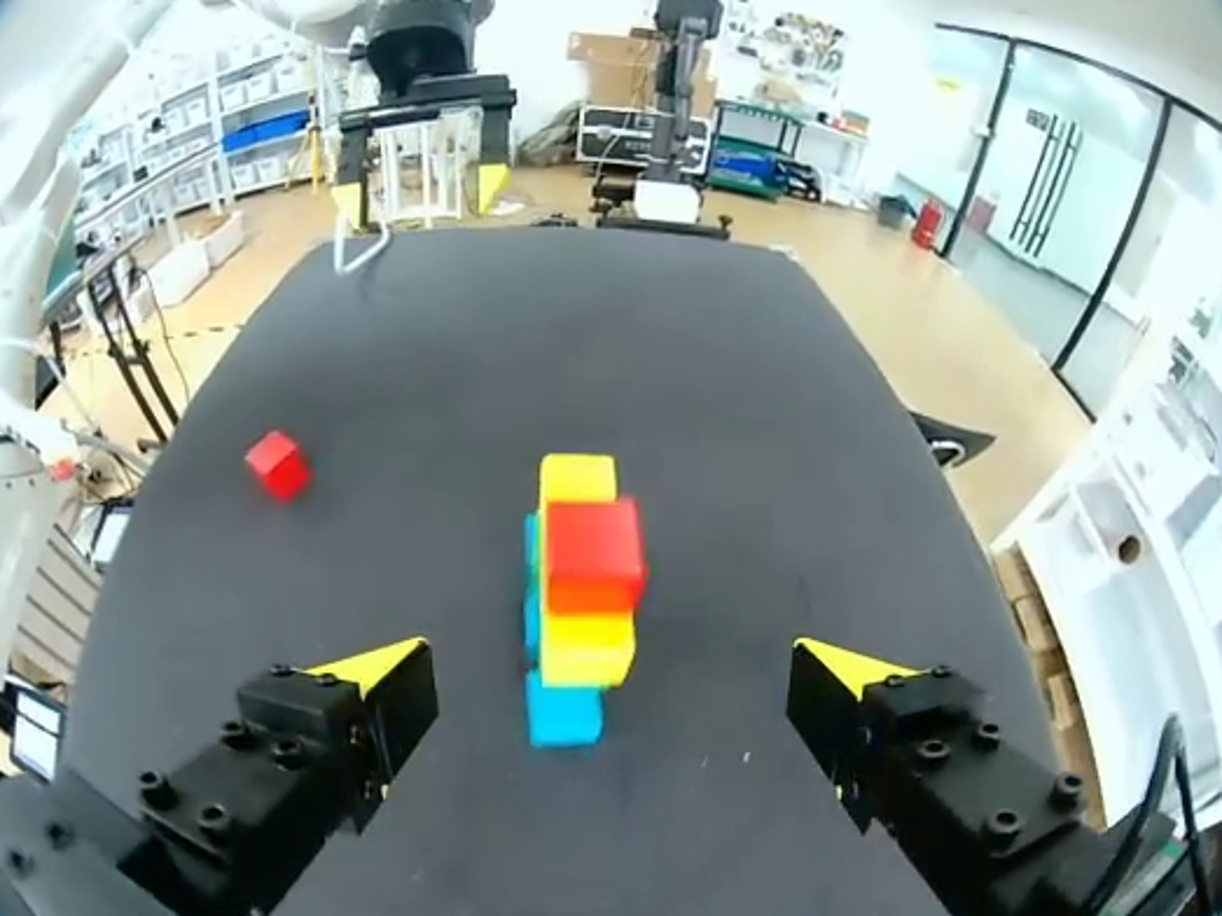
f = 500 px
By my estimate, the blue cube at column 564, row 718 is 19.1 centimetres from the camera.
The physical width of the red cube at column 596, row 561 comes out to 2.9 centimetres.
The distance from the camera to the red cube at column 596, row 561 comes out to 14.5 centimetres.
